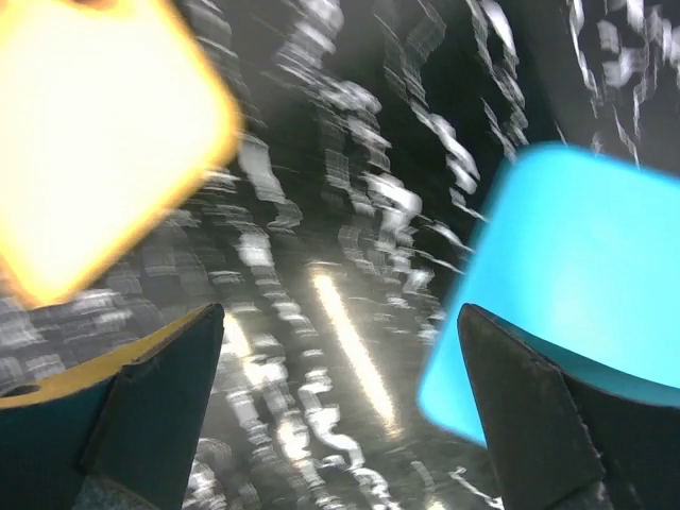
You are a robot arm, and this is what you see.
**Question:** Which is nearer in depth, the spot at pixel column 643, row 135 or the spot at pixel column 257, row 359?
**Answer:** Should be the spot at pixel column 643, row 135.

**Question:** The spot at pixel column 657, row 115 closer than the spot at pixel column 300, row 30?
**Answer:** yes

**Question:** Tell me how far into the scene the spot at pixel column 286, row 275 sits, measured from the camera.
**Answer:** The spot at pixel column 286, row 275 sits about 0.359 metres away.

